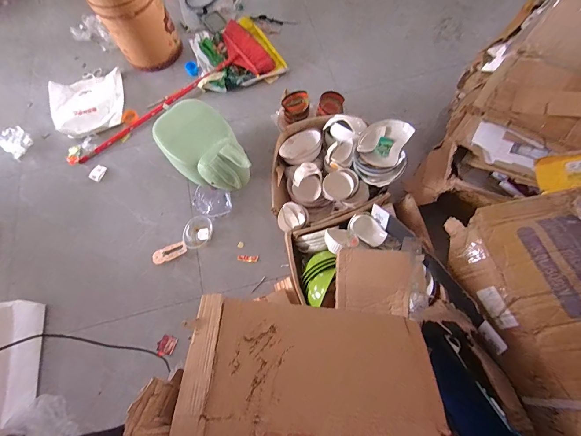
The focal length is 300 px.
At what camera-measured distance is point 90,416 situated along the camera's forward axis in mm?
1079

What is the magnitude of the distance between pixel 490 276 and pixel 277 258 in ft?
2.38

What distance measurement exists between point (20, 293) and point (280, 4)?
81.41 inches

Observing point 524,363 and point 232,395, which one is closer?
point 232,395

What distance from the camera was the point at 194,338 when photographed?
0.57m

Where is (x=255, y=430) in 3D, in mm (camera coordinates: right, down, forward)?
(-58, 344, 485)

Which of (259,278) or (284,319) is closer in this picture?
(284,319)

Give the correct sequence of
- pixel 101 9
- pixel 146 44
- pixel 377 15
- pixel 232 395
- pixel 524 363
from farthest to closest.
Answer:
pixel 377 15 → pixel 146 44 → pixel 101 9 → pixel 524 363 → pixel 232 395

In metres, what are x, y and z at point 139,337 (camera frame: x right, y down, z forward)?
(-0.602, 0.474, 1.190)

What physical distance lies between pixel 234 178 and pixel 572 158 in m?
1.06

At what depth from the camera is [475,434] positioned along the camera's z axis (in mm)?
694

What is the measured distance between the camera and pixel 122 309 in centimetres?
124.6

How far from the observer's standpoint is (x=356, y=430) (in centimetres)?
52.2

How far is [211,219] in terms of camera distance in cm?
126.9

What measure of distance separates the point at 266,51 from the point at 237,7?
0.48 meters

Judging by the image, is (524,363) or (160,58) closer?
(524,363)

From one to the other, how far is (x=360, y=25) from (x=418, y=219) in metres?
1.28

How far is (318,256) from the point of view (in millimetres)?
1025

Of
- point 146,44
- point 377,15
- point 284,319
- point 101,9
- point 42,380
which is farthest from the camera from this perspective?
point 377,15

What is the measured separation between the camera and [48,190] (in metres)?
1.50

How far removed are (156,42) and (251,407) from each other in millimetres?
1740

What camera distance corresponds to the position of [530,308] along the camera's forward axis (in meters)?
0.69

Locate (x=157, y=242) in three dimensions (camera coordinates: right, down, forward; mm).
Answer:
(-572, 107, 1284)
